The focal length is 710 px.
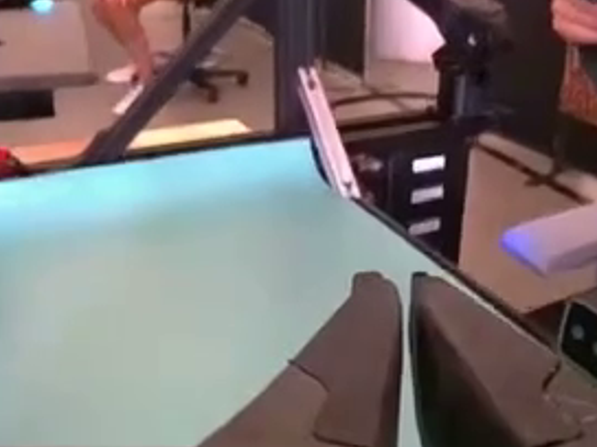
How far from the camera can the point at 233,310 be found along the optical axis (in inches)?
20.82

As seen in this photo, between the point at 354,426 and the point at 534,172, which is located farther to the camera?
the point at 534,172

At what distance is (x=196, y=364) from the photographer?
0.47m

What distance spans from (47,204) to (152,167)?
0.345 feet

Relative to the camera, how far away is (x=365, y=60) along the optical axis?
4.70 meters

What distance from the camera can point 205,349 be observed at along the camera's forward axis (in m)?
0.48

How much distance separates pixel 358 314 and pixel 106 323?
0.45 meters

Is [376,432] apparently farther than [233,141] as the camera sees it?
No

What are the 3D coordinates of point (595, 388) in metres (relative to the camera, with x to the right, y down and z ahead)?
(0.029, 0.016, 0.069)

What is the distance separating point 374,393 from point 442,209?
34.46 inches

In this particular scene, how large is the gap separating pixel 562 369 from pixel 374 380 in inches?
0.79

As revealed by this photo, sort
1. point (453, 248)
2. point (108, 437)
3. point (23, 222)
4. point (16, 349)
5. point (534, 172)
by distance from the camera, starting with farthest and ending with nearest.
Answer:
point (534, 172)
point (453, 248)
point (23, 222)
point (16, 349)
point (108, 437)

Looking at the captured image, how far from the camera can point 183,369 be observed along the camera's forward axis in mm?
466

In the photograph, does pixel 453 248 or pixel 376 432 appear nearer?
pixel 376 432

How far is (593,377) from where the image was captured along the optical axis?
1.440 ft

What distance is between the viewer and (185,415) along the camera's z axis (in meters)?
0.43

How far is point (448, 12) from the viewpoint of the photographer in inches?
33.55

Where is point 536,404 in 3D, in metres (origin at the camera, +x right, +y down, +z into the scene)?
(0.022, 0.017, 0.065)

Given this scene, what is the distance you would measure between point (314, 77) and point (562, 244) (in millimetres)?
394

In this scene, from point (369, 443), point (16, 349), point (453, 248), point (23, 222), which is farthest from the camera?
point (453, 248)

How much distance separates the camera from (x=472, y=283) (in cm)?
56.2

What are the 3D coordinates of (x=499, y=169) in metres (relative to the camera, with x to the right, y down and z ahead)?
(0.941, -0.252, 3.260)

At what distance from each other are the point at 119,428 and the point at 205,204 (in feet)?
0.99
